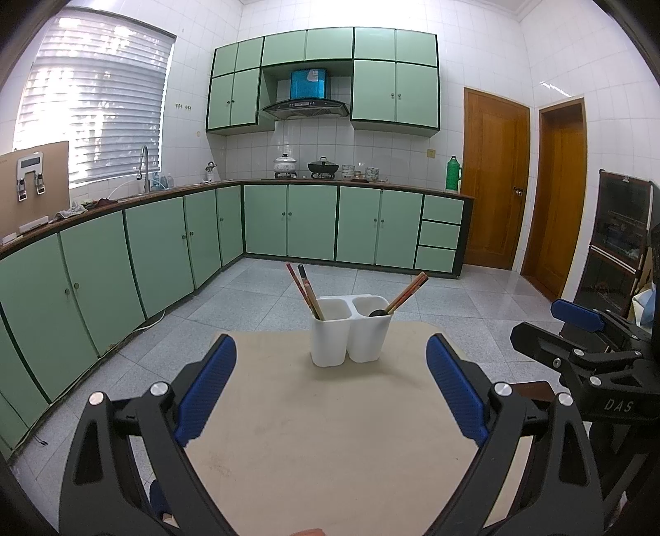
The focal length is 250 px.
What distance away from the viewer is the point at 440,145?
2276 mm

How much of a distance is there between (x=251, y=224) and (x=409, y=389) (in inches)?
89.78

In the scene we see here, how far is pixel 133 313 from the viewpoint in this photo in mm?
1127

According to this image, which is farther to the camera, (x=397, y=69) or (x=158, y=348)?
(x=397, y=69)

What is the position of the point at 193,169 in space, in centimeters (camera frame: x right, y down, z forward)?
(-140.5, -101.7, 215.5)

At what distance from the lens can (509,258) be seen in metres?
2.55

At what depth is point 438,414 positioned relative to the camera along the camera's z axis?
35.7 centimetres

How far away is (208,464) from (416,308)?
1654 millimetres

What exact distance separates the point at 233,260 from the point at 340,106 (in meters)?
1.76

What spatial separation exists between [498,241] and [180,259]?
3174mm

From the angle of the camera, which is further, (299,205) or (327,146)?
(327,146)

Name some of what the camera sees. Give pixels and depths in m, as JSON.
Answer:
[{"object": "dark spoon bowl", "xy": [379, 312], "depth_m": 0.444}, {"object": "beige worktop", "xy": [330, 433], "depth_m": 0.331}]

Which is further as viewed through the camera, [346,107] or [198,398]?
[346,107]

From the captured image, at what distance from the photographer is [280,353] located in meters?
0.50

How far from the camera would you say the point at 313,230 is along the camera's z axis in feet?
7.55

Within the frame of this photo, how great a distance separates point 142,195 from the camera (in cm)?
125.3

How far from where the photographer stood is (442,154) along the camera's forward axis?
2.31 metres

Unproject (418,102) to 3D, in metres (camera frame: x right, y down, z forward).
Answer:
(0.756, -1.469, 1.778)
